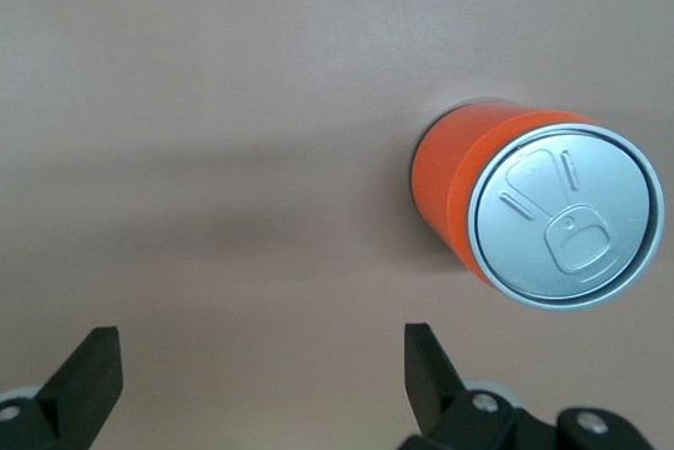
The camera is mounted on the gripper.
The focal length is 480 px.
the can z distance from camera - 41.6 centimetres
the can span across - 16.5 centimetres
longest extent of the can - 25.4 centimetres
